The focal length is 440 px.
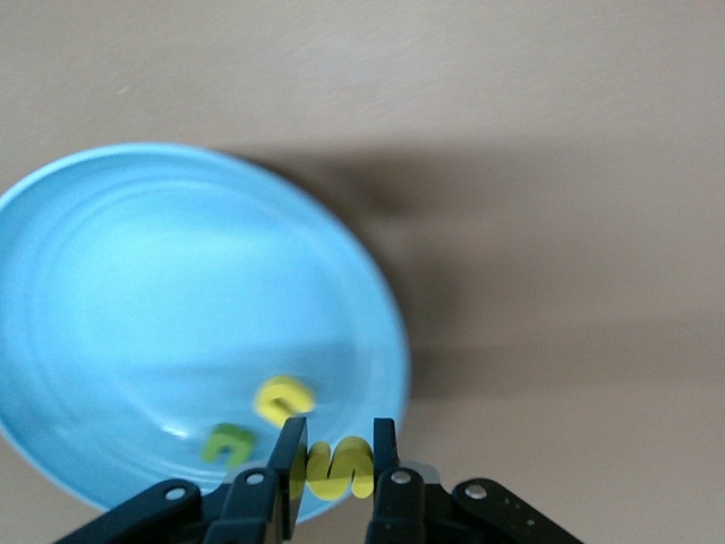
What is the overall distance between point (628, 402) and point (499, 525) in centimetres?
16.2

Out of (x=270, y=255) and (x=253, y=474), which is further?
(x=270, y=255)

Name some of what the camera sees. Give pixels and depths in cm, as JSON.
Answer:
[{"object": "blue plate", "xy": [137, 295], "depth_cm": 20.3}, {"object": "yellow letter", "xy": [341, 467], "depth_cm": 14.5}]

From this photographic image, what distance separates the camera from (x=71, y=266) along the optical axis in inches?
7.77

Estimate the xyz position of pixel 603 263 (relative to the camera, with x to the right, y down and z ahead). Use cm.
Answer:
(10.6, -0.6, 19.6)

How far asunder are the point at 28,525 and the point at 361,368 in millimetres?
231

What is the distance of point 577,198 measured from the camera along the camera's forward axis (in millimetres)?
187

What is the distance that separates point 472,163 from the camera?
18.3 cm

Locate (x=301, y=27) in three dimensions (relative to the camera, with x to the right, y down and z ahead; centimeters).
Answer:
(-2.5, -9.6, 16.8)

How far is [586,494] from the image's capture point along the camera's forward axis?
241 millimetres

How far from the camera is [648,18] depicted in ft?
0.535

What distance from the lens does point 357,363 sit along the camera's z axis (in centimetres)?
20.6

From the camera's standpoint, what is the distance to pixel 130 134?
18.3 centimetres

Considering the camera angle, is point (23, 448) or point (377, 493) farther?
point (23, 448)

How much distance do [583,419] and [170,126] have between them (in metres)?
0.240

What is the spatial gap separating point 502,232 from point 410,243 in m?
0.040

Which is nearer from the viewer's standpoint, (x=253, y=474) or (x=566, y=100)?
(x=253, y=474)

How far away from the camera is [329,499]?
14.5cm
